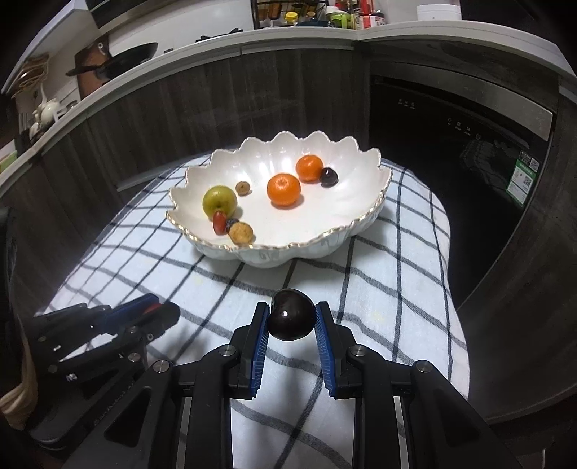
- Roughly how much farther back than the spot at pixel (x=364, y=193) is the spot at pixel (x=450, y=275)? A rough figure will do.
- 0.18 m
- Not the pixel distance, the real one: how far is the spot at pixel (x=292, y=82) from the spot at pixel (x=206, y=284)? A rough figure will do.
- 0.65 m
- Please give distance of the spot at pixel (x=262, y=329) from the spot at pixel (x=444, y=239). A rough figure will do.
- 0.26 m
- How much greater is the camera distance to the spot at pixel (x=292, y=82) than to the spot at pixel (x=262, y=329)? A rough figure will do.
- 0.46 m
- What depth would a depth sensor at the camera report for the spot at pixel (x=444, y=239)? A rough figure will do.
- 0.24 m
